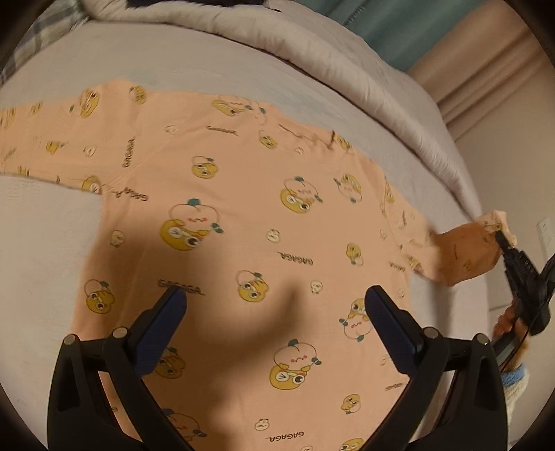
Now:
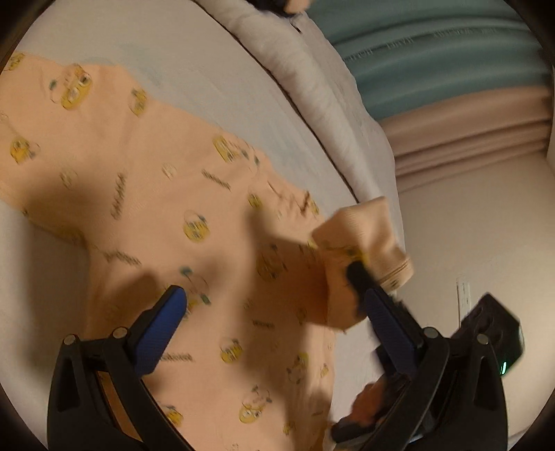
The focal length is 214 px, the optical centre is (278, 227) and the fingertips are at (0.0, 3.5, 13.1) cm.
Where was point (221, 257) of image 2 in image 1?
[233, 189]
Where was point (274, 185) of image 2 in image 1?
[289, 127]
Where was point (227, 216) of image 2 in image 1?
[237, 155]
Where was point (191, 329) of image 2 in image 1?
[199, 258]
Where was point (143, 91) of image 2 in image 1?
[139, 86]
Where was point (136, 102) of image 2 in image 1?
[136, 95]
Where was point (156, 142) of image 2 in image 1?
[159, 115]
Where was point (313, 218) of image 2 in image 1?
[345, 153]
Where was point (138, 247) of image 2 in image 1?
[146, 186]
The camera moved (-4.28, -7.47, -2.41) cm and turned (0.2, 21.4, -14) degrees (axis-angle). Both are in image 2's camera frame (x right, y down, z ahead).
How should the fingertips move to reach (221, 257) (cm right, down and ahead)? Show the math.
In image 1: (233, 189)
Lens distortion: small
Without the rotation = (233, 189) rotated by (-0.2, -21.4, 14) degrees = (152, 162)
Disparity in y = 162 - 257 = -95 px
Pixels from centre = 162 - 227 = -65 px
Depth = (focal length * move down - pixels from centre * move ahead) / disparity = (214 * (-7.47) - (-65) * (-2.41)) / (-95) = (-1598.58 - 156.65) / (-95) = -1755.23 / (-95) = 18.5 cm
Right of the camera ≈ -5.1 cm
Down from the camera ≈ 2.7 cm
Offset = (right, down, depth) - fingertips = (-5.1, 2.7, 18.5) - (0.0, 3.5, 13.1) = (-5.1, -0.8, 5.4) cm
If I closed now, would that point be between the fingertips? no
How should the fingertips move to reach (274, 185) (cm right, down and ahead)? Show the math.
In image 1: (289, 127)
Lens distortion: too large to triangulate
Estimated depth ≈ 26.6 cm
Right of the camera = (x - centre x) * depth / focal length = (274 - 278) * 26.6 / 214 = -0.5 cm
Down from the camera = (y - centre y) * depth / focal length = (185 - 227) * 26.6 / 214 = -5.2 cm
Offset = (right, down, depth) - fingertips = (-0.5, -5.2, 26.6) - (0.0, 3.5, 13.1) = (-0.5, -8.7, 13.5) cm
If I closed now, would that point be between the fingertips? no
